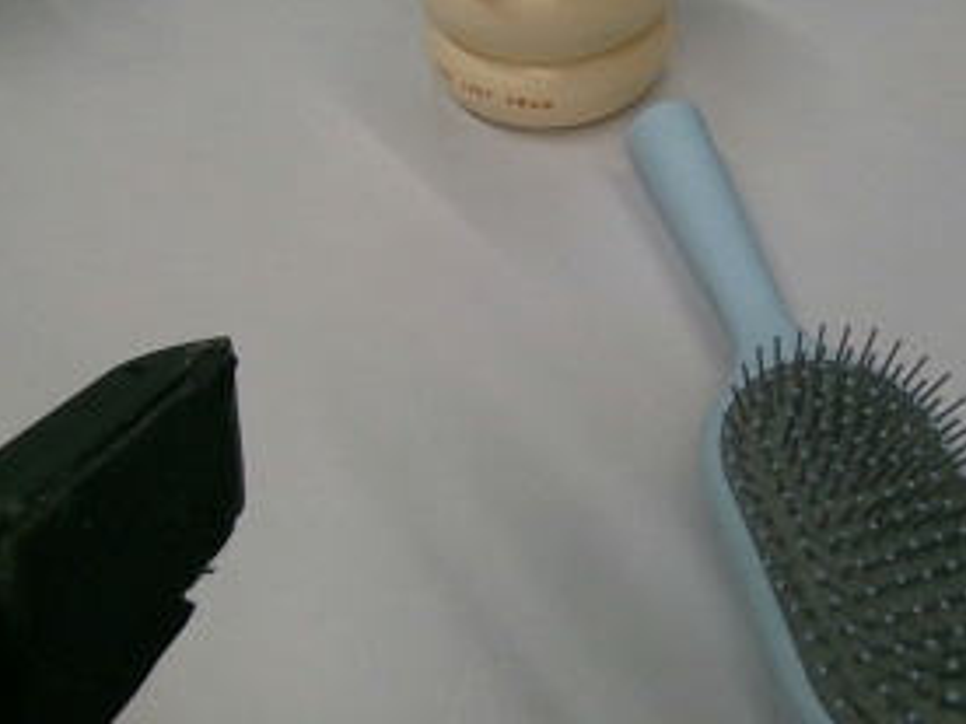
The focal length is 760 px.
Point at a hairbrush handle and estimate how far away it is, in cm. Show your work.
Position in the image: (673, 145)
Opposite edges: (680, 241), (743, 210)
Span in the image = sqrt((743 - 680)**2 + (241 - 210)**2) = 70 px
True span ~ 2.3 cm
Depth = focal length * true span / span in the image = 760 * 2.3 / 70 = 25.0 cm
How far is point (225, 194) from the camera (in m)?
0.301
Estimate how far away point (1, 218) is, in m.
0.300
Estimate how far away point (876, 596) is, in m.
0.179
